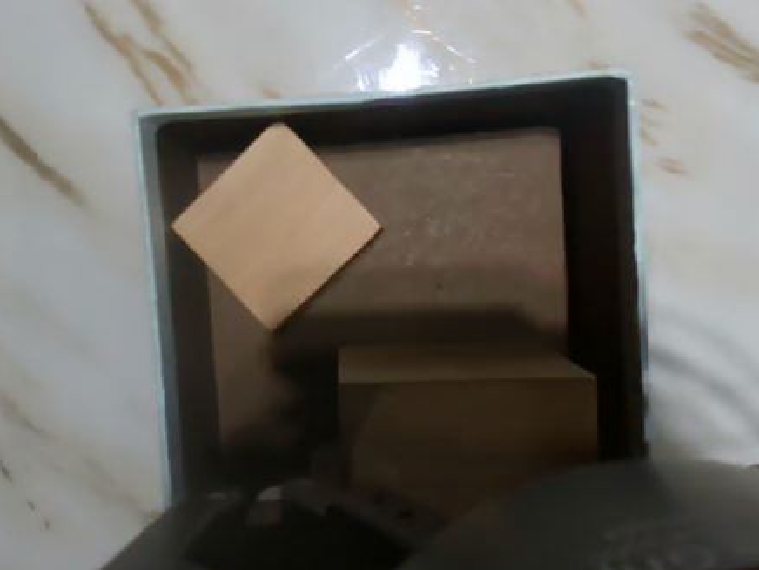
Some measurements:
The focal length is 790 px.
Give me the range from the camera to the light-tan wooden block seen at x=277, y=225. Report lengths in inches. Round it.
Roughly 10 in.

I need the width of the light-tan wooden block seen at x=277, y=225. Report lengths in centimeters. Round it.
5 cm

